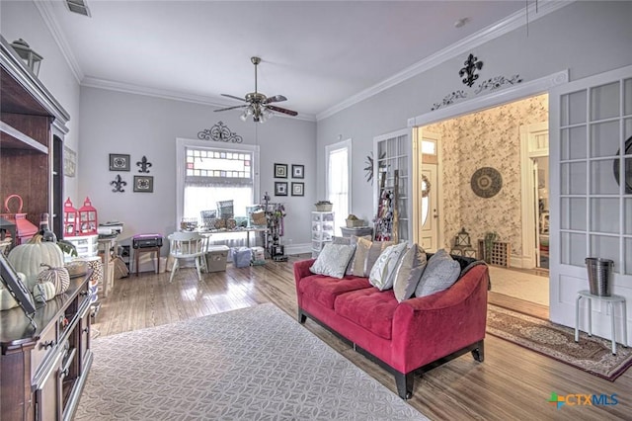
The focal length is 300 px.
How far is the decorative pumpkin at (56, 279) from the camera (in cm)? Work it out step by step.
Opposite edges: (38, 279), (70, 279)
Real size ≈ 17.2 cm
Size in pixels = 70 − 38 = 32 px
Distance from the camera = focal length × real size ÷ size in pixels = 300 × 17.2 ÷ 32 = 161.2 cm
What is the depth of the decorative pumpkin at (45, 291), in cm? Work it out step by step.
Opposite edges: (32, 291), (55, 291)
Real size ≈ 11.6 cm
Size in pixels = 55 − 32 = 23 px
Distance from the camera = focal length × real size ÷ size in pixels = 300 × 11.6 ÷ 23 = 151.3 cm
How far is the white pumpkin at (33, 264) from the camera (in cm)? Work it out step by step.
Opposite edges: (17, 272), (56, 243)
Real size ≈ 25.6 cm
Size in pixels = √((56 − 17)² + (272 − 243)²) = 49 px
Distance from the camera = focal length × real size ÷ size in pixels = 300 × 25.6 ÷ 49 = 156.7 cm
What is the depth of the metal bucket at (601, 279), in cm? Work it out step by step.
Opposite edges: (600, 257), (600, 296)
Real size ≈ 34.1 cm
Size in pixels = 296 − 257 = 39 px
Distance from the camera = focal length × real size ÷ size in pixels = 300 × 34.1 ÷ 39 = 262.3 cm
